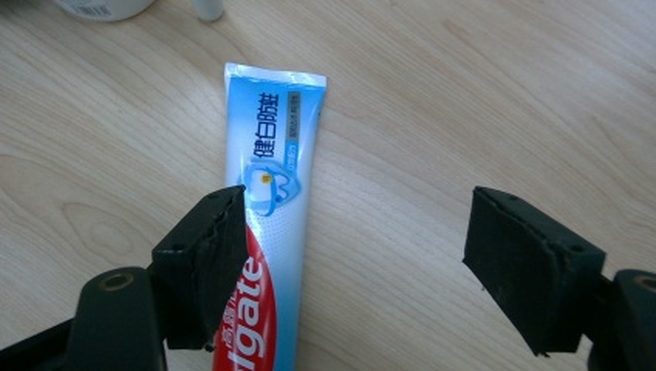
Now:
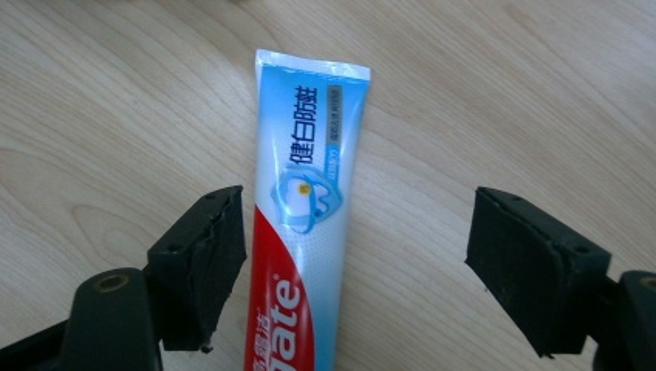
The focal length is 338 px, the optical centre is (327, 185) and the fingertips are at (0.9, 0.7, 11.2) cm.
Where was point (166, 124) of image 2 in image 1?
[147, 129]
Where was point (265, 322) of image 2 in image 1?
[232, 295]
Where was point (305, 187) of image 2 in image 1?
[267, 177]
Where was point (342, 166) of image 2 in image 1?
[301, 159]
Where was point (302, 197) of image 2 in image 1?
[264, 185]
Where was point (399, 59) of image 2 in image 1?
[352, 68]
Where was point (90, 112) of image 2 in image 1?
[79, 120]
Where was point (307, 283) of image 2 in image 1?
[269, 260]
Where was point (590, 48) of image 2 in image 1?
[518, 55]
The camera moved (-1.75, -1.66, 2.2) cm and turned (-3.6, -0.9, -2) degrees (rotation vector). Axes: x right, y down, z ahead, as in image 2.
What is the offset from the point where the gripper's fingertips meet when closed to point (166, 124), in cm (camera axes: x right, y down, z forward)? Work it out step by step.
In image 1: (147, 129)
Lens distortion: small
Without the rotation = (147, 129) rotated by (3.6, 0.9, 2) degrees = (154, 101)
Parallax in y = 101 - 124 = -23 px
Pixels from centre = 101 - 185 = -84 px
Depth = (focal length * move down - pixels from centre * move ahead) / parallax = (338 * (-1.66) - (-84) * 2.2) / (-23) = (-561.08 - (-184.8)) / (-23) = -376.28 / (-23) = 16.4 cm
Right of the camera = (x - centre x) * depth / focal length = (166 - 327) * 16.4 / 338 = -7.8 cm
Down from the camera = (y - centre y) * depth / focal length = (124 - 185) * 16.4 / 338 = -3.0 cm
Offset = (right, down, depth) - fingertips = (-7.8, -3.0, 16.4) - (0.9, 0.7, 11.2) = (-8.7, -3.7, 5.2) cm
Is that point where the fingertips would close? no
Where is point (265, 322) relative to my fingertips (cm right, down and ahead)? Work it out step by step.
In image 1: (232, 295)
Lens distortion: small
Without the rotation = (232, 295) rotated by (3.6, 0.9, 2) degrees = (236, 268)
Parallax in y = 268 - 322 = -54 px
Pixels from centre = 268 - 185 = 83 px
Depth = (focal length * move down - pixels from centre * move ahead) / parallax = (338 * (-1.66) - 83 * 2.2) / (-54) = (-561.08 - 182.6) / (-54) = -743.68 / (-54) = 13.8 cm
Right of the camera = (x - centre x) * depth / focal length = (265 - 327) * 13.8 / 338 = -2.5 cm
Down from the camera = (y - centre y) * depth / focal length = (322 - 185) * 13.8 / 338 = 5.6 cm
Offset = (right, down, depth) - fingertips = (-2.5, 5.6, 13.8) - (0.9, 0.7, 11.2) = (-3.4, 4.9, 2.6) cm
Is that point where the fingertips would close? no
